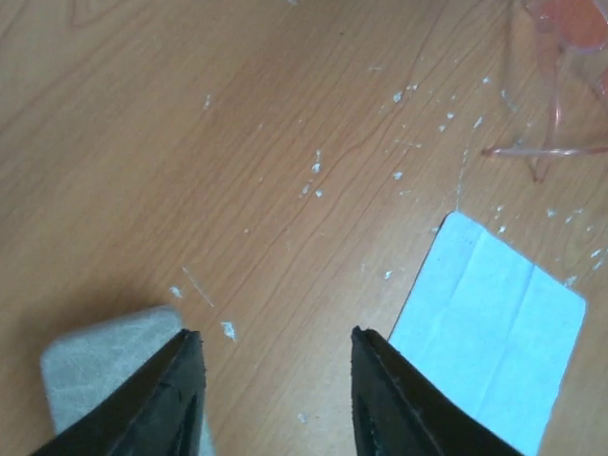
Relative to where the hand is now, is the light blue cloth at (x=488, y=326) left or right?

right

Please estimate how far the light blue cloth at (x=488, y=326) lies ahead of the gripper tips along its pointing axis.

15.2 centimeters

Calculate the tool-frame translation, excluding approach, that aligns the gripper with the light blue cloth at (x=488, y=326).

right 14.9 centimeters, down 12.2 centimeters

